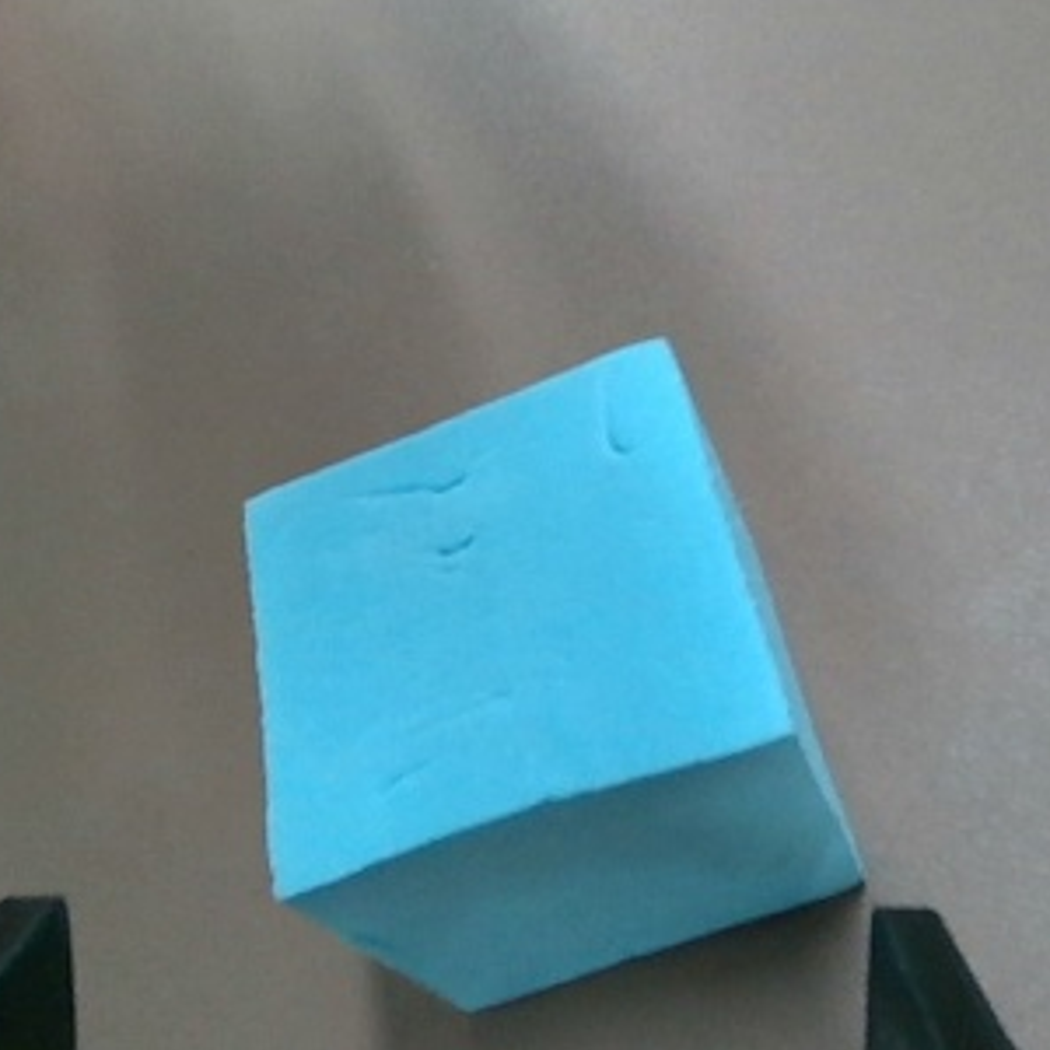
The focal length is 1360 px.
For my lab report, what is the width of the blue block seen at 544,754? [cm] About 6.5cm across.
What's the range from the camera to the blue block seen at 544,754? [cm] Somewhere near 15.8cm.
